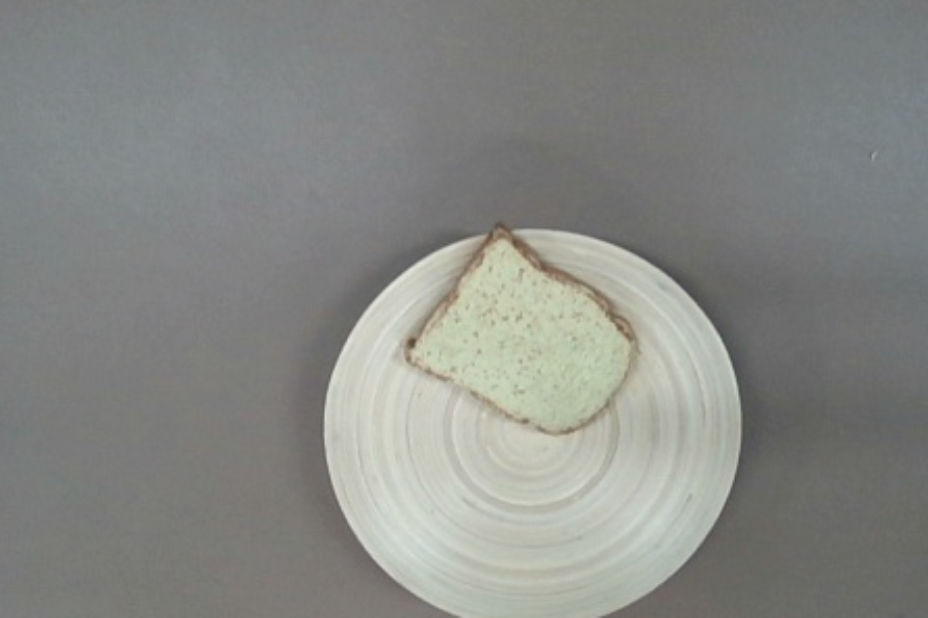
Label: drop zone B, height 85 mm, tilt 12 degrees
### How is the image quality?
The image is a little soft and its colours are muted, but the main things are easy to make out.

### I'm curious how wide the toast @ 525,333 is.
Roughly 14.1 cm.

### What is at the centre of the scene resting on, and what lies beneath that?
A slice of bread rests on a round plate, which sits on a grey surface.

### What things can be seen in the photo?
A slice of bread, a round plate and a grey surface.

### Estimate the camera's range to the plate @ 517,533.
Roughly 62.9 cm.

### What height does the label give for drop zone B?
The label gives a height of 85 mm for drop zone B.

